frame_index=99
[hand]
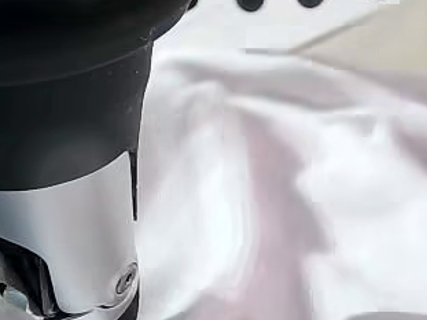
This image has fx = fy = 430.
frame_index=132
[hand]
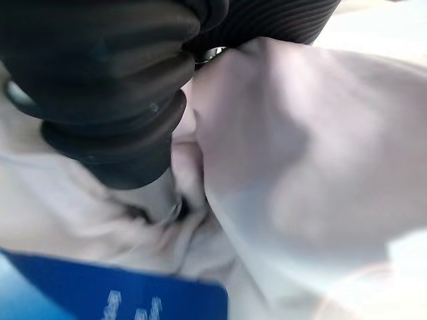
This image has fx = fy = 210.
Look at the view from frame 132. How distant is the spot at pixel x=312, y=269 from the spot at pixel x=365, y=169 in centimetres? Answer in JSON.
{"answer_cm": 3.7}
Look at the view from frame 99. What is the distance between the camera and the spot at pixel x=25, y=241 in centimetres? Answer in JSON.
{"answer_cm": 8.4}
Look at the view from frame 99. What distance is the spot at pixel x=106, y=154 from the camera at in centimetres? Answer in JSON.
{"answer_cm": 8.0}
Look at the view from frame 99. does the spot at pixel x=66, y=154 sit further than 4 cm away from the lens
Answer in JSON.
{"answer": true}
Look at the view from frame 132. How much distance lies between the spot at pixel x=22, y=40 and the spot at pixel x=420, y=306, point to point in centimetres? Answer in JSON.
{"answer_cm": 14.6}
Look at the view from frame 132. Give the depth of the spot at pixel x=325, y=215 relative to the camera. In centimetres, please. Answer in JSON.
{"answer_cm": 7.0}
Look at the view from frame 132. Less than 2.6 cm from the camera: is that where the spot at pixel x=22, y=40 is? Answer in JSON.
{"answer": false}
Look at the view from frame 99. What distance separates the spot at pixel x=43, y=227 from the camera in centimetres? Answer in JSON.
{"answer_cm": 8.3}
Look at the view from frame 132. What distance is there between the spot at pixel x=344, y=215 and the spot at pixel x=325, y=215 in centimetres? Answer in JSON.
{"answer_cm": 0.5}
